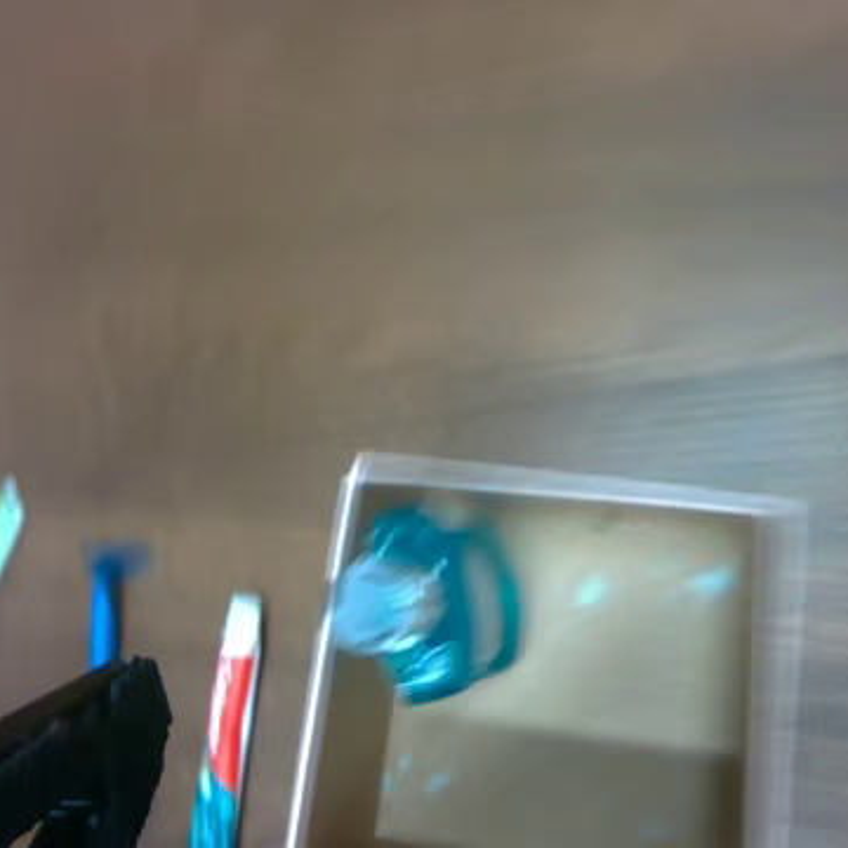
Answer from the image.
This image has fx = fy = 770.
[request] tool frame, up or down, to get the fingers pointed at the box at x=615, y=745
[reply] Down
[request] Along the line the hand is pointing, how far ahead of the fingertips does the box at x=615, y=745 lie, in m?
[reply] Approx. 0.210 m
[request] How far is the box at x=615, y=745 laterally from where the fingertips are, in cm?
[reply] 4.8 cm to the right
